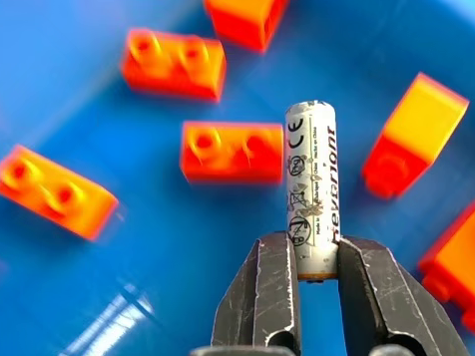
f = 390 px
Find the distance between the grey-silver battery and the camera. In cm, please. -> 10 centimetres
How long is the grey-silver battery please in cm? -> 5 centimetres
